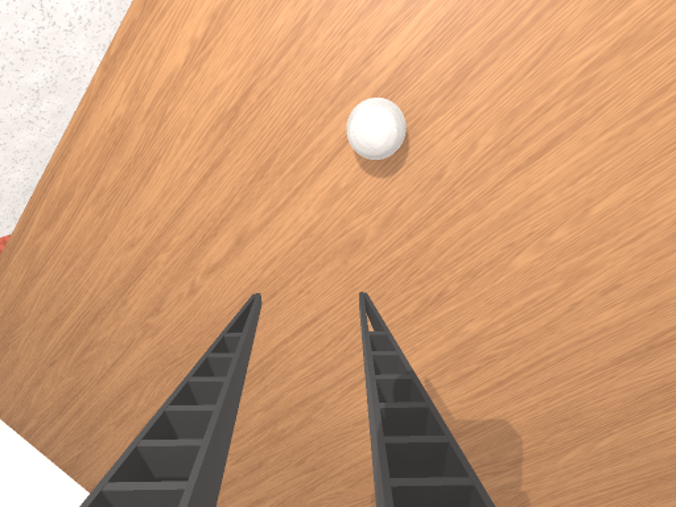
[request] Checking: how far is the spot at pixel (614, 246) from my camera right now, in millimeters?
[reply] ~389 mm
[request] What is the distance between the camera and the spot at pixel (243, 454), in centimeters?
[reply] ~65.0 cm
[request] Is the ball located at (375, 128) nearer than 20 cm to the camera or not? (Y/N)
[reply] N
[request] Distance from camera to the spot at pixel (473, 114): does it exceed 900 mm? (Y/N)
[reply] N
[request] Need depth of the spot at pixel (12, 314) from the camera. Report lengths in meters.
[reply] ~0.653 m
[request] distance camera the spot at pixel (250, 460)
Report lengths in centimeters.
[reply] ~65.1 cm
